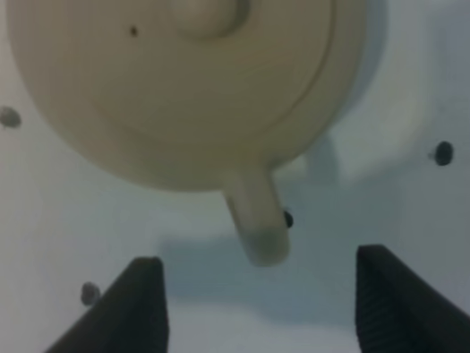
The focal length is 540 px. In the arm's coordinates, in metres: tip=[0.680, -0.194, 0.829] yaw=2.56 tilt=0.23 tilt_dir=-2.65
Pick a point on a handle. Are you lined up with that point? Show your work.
Handle: pixel (257, 223)
Going straight down, the gripper lands at: (238, 251)
Gap right in the picture ~ 0.004 m
Gap up in the picture ~ 0.007 m
Picture right, in the arm's axes = (cos(yaw), sin(yaw)) = (cos(2.56), sin(2.56)) = (-0.836, 0.549)
Picture up, in the arm's axes = (-sin(yaw), cos(yaw)) = (-0.549, -0.836)
Move = gap right * picture right + gap up * picture up = 0.004 * (-0.836, 0.549) + 0.007 * (-0.549, -0.836) = (-0.007, -0.004) m
Target = tip + move = (0.680, -0.194) + (-0.007, -0.004) = (0.673, -0.198) m
Distance to move = sqrt((-0.007)**2 + (-0.004)**2) = 0.008 m
Lined up (within 0.02 m)? 0.008 < 0.02, so yes
